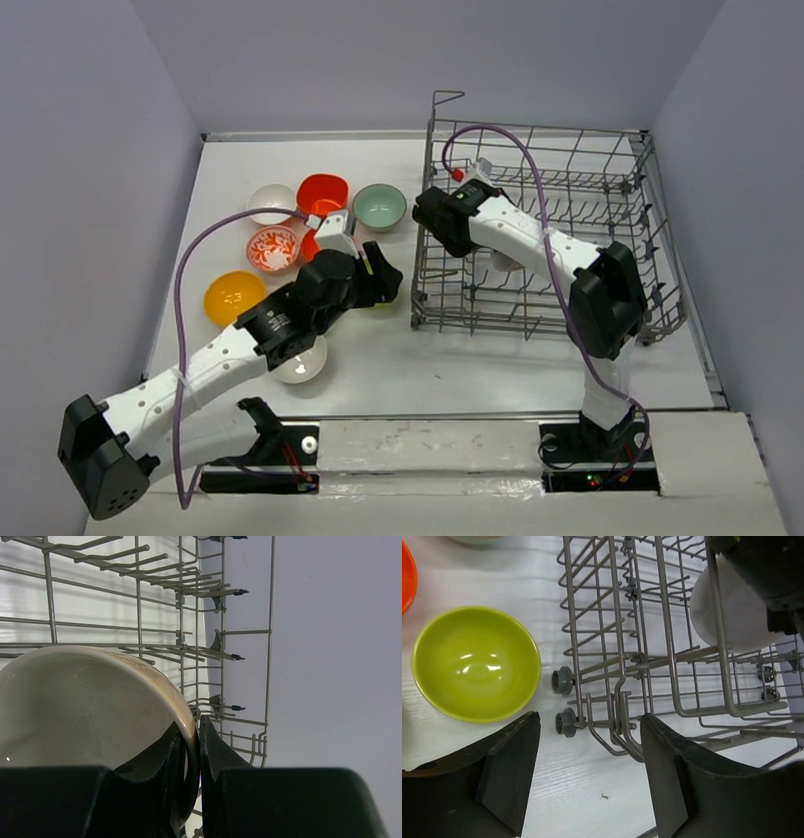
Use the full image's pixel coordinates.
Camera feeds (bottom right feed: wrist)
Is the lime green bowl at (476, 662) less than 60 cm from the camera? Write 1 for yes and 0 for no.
1
